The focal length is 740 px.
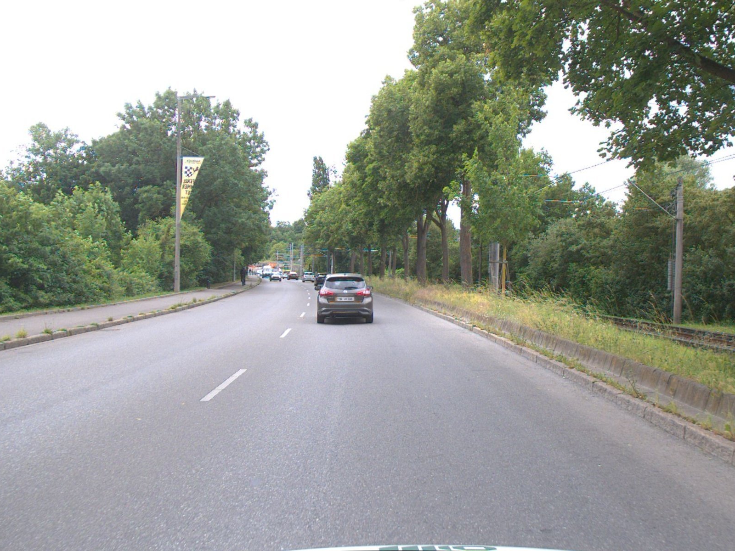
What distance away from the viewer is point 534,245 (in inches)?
2525

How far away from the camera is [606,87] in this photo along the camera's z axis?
42.6 feet

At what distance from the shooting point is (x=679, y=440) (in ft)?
22.6

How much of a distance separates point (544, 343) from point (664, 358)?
4.13m

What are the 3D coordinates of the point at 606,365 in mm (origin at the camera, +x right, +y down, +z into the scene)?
(3531, 1266, 10821)

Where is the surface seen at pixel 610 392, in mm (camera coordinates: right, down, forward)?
(3105, 1430, 9347)

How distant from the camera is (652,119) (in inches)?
528

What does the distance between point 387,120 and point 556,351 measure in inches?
995

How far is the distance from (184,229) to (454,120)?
23222 millimetres

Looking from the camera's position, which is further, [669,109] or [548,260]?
[548,260]

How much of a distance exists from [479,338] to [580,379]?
23.4 ft

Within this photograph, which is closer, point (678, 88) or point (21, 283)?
point (678, 88)

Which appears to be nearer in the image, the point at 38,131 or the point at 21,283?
the point at 21,283

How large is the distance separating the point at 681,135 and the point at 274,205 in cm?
6137

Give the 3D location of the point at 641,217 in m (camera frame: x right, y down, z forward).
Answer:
(16.92, -3.38, 45.07)

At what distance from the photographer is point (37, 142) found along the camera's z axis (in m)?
68.1

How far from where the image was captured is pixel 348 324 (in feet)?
75.6

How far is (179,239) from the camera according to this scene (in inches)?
1730

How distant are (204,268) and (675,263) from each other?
3747 cm

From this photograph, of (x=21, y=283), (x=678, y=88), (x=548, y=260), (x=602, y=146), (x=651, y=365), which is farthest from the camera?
(x=548, y=260)

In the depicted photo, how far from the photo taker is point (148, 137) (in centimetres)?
6288

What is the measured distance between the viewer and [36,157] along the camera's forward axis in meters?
68.3

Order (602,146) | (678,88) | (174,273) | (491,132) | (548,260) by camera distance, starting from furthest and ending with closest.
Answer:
(548,260)
(174,273)
(491,132)
(678,88)
(602,146)
